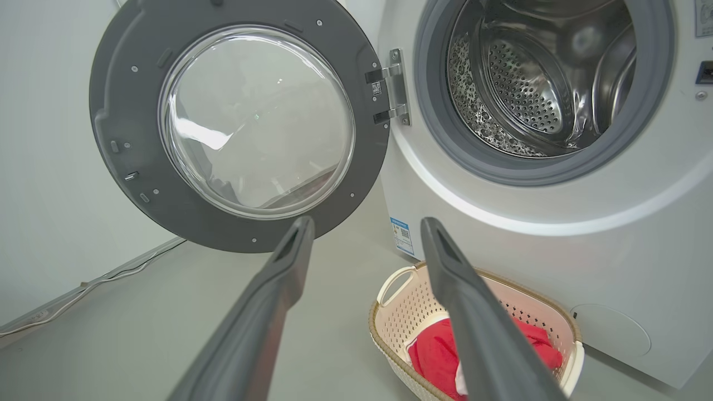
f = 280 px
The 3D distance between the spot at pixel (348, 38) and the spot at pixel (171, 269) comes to 102.7 cm.
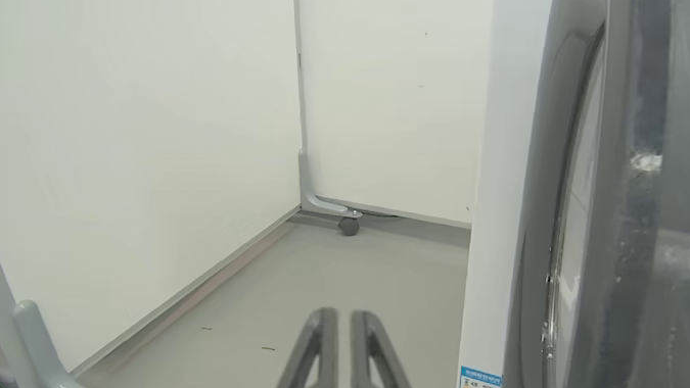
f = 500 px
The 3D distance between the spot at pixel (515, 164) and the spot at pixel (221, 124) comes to 78.0 cm.
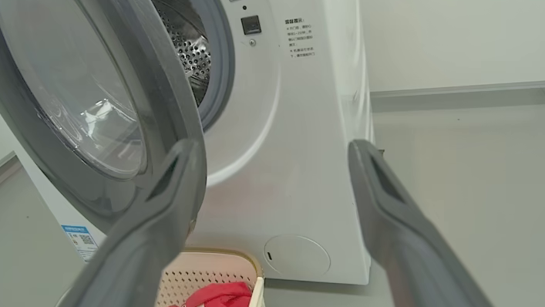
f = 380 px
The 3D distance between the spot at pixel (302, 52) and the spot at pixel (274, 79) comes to 5.5 cm.
